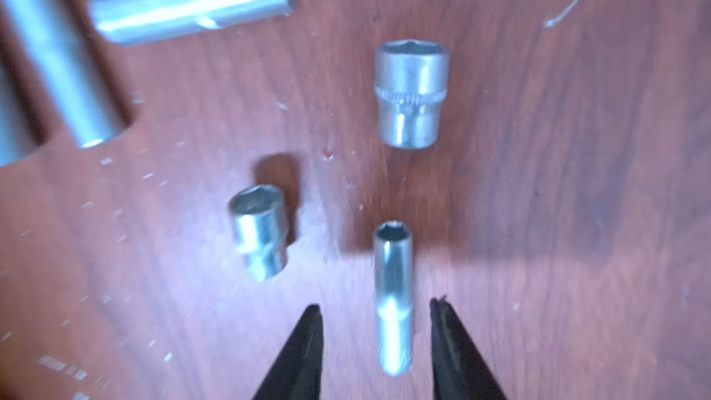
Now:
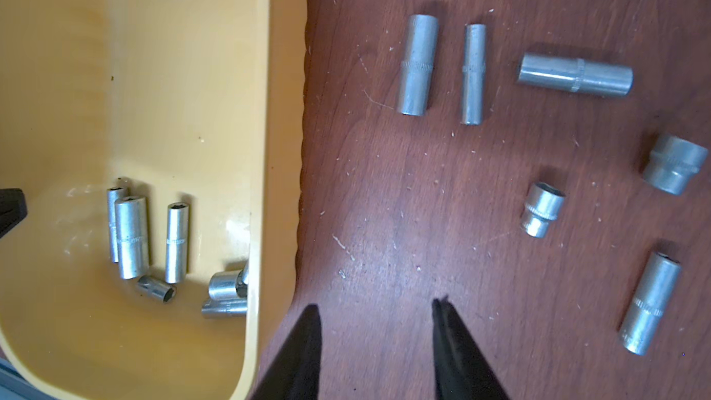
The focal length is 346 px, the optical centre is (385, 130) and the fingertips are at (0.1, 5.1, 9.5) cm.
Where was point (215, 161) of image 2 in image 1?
out of view
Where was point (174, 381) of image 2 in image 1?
out of view
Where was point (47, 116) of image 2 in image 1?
out of view
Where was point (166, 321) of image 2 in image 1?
out of view
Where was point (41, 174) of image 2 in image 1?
out of view
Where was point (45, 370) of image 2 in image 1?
out of view
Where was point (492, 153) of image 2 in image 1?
[175, 168]
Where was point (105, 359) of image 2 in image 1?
out of view
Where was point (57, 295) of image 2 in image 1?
out of view
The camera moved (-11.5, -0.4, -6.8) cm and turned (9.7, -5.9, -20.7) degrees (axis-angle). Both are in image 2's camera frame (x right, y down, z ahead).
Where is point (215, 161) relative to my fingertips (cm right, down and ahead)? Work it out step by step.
Same point in image 1: out of view, so can't triangulate
Depth by eye ≈ 21.5 cm
Right of the camera = (x - centre x) × depth / focal length = (215 - 385) × 21.5 / 346 = -10.6 cm
Down from the camera = (y - centre y) × depth / focal length = (161 - 130) × 21.5 / 346 = 1.9 cm
Offset = (right, down, depth) - fingertips = (-10.6, 1.9, 21.5) - (0.1, 5.1, 9.5) = (-10.7, -3.2, 12.0) cm
Would the fingertips close on that exact spot? no
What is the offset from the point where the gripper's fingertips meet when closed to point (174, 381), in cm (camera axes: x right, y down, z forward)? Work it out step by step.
Same point in image 1: out of view, so can't triangulate
Depth by eye ≈ 18.0 cm
Right of the camera ≈ -11.0 cm
Down from the camera ≈ 12.2 cm
Offset = (right, down, depth) - fingertips = (-11.0, 12.2, 18.0) - (0.1, 5.1, 9.5) = (-11.1, 7.1, 8.5) cm
Would the fingertips close on that exact spot? no
